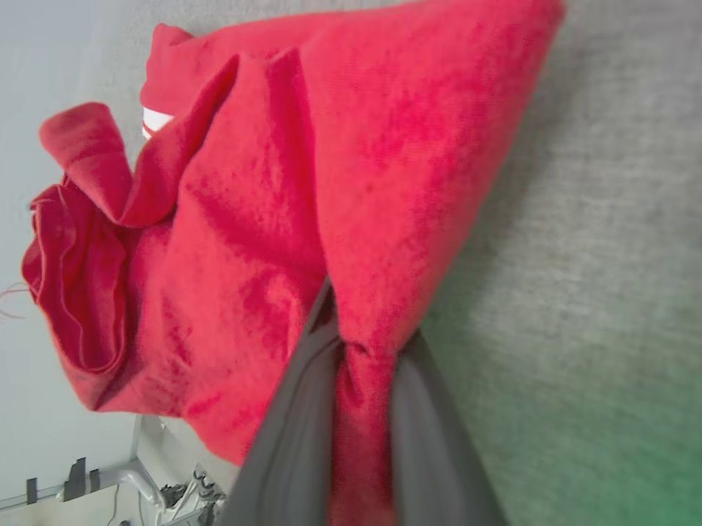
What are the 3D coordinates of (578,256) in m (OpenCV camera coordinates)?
(0.049, -0.001, 0.075)

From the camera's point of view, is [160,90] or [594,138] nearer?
[594,138]

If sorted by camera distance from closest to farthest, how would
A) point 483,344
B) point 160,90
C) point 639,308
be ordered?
point 639,308, point 483,344, point 160,90

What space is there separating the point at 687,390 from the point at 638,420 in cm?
1.1

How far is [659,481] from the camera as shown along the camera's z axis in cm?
6.7

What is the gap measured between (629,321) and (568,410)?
2.4cm

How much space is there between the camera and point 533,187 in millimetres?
81

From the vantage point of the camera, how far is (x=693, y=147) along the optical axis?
63mm

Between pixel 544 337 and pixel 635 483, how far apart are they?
0.033 meters

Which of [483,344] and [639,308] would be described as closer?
[639,308]

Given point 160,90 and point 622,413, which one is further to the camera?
point 160,90

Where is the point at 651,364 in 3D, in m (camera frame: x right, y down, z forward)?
(0.059, 0.020, 0.068)

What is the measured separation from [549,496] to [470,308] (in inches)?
1.84

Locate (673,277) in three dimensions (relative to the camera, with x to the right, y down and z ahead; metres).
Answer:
(0.061, 0.003, 0.065)

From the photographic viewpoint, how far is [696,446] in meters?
0.064

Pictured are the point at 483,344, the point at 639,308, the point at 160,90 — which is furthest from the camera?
the point at 160,90

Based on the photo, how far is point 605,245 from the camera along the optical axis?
0.237 ft

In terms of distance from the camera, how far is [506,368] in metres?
0.086

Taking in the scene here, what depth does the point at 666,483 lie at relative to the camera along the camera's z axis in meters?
0.067

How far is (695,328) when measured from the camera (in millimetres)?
63

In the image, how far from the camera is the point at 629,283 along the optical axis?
0.229 feet

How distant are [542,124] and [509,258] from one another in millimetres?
32
